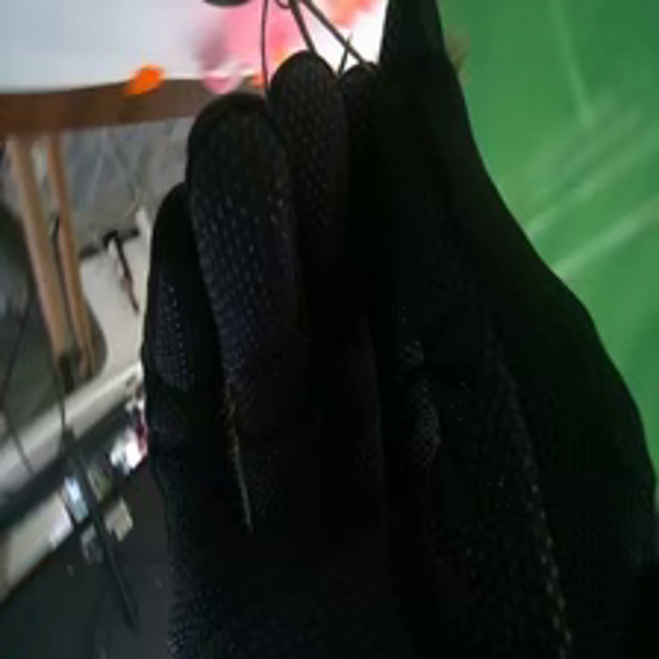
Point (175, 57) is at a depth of 19.9 centimetres.
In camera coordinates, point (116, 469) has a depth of 60.5 centimetres.
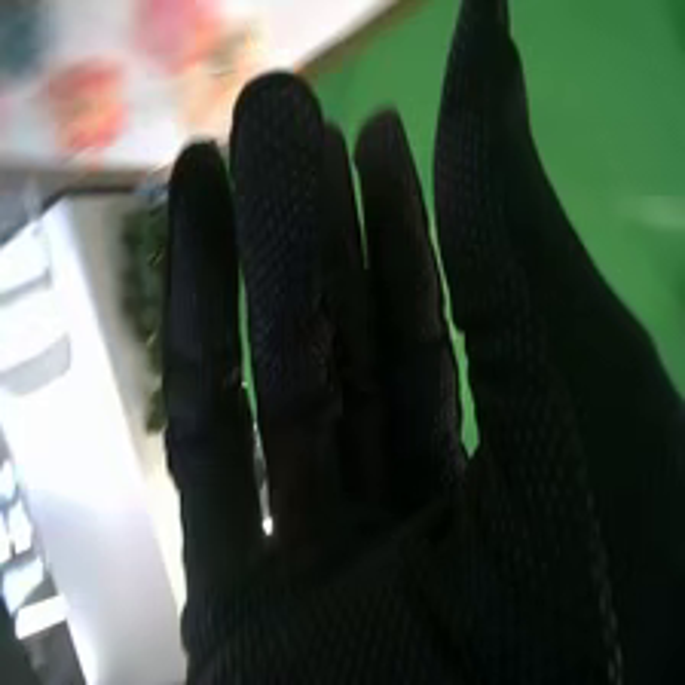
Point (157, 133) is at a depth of 28.3 centimetres.
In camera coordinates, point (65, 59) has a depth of 18.0 centimetres.
